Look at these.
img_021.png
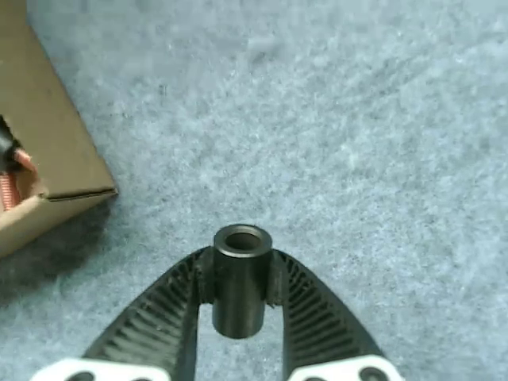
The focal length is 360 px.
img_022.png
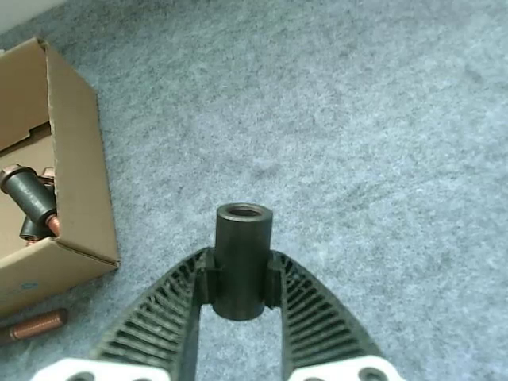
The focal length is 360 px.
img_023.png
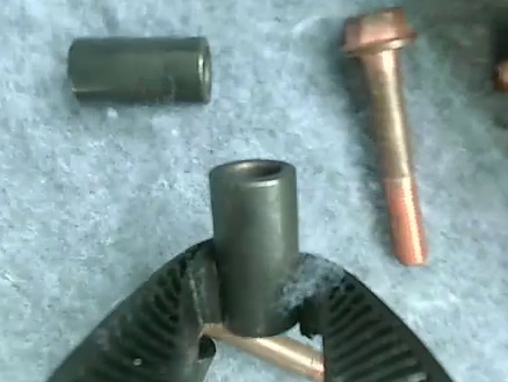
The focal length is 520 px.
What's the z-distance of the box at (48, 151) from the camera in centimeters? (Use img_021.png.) Roughly 15.1 cm.
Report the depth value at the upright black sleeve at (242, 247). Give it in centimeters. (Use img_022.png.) Roughly 11.2 cm.
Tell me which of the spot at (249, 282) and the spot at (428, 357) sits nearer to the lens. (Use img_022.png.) The spot at (249, 282).
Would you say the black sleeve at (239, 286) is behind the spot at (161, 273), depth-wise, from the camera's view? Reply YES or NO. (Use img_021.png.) NO.
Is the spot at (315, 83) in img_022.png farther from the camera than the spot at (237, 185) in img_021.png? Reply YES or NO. YES.
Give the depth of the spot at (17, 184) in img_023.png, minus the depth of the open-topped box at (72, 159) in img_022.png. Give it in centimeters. -4.3 cm.
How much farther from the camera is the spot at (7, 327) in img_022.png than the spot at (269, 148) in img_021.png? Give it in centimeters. 3.3 cm.
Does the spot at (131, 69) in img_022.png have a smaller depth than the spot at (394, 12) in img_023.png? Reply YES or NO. NO.
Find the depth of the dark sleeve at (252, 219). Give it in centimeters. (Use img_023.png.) Roughly 10.8 cm.
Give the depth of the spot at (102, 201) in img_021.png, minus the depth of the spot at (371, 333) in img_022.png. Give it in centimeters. 3.0 cm.
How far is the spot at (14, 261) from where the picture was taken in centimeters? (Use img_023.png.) Roughly 17.0 cm.
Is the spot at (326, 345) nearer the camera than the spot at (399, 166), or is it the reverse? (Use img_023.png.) The spot at (326, 345).
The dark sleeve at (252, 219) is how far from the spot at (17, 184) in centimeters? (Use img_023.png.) Roughly 8.8 cm.
